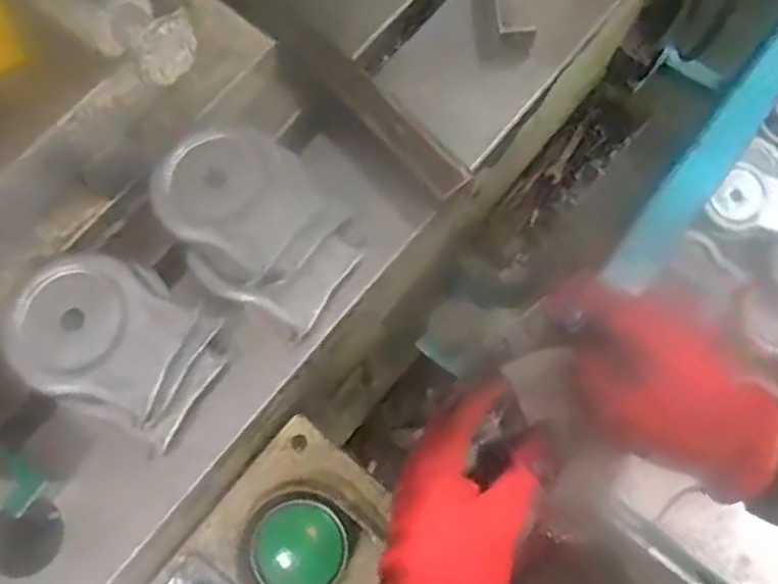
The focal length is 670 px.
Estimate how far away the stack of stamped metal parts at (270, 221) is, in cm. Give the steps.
Opposite edges: (169, 152), (325, 307)
Real size ~ 16.4 cm
Size in the image = sqrt((325 - 169)**2 + (307 - 152)**2) = 220 px
Distance = focal length * real size / size in the image = 670 * 16.4 / 220 = 49.9 cm
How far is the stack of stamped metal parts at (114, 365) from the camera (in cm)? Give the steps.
Opposite edges: (19, 291), (209, 386)
Real size ~ 14.9 cm
Size in the image = sqrt((209 - 19)**2 + (386 - 291)**2) = 212 px
Distance = focal length * real size / size in the image = 670 * 14.9 / 212 = 47.1 cm
